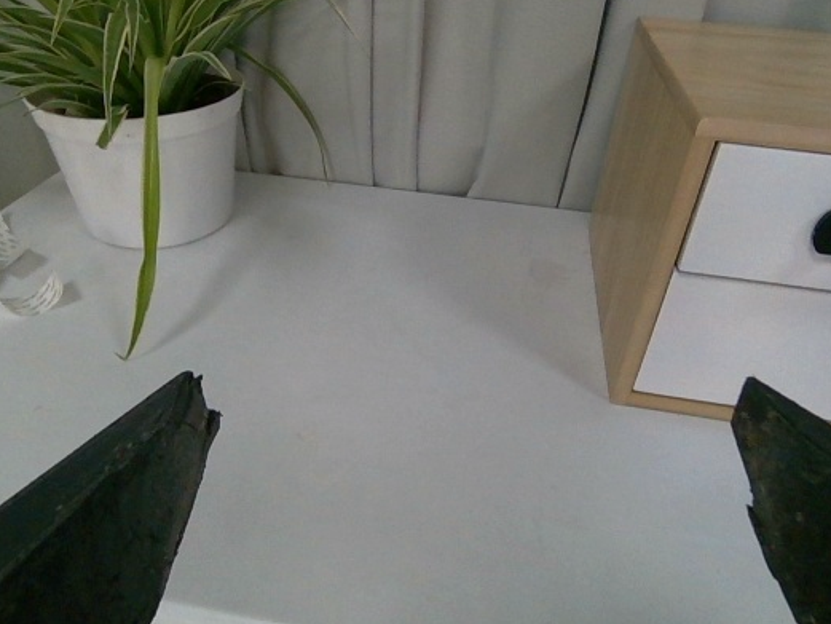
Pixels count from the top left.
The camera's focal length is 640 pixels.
The drawer at (764, 214): how far in front of the fingers, along the direction the hand points? Use centimetres.
Answer: 24.2 centimetres or so.
Should the end effector go left or right so it's aligned with the drawer at (764, 214)?
Answer: Should be right.
